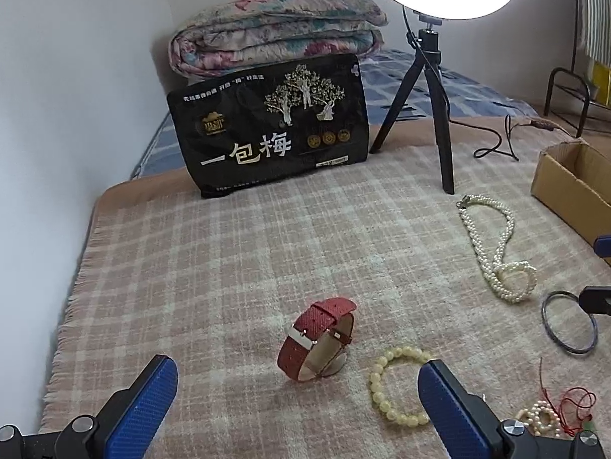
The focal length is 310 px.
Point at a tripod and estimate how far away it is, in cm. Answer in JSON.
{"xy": [428, 57], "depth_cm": 27.3}
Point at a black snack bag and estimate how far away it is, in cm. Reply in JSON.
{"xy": [267, 123], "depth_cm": 33.6}
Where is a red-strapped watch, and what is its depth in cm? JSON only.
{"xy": [314, 348], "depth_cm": 18.0}
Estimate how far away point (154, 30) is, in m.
0.723
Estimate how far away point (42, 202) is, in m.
0.276
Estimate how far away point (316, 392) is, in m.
0.201
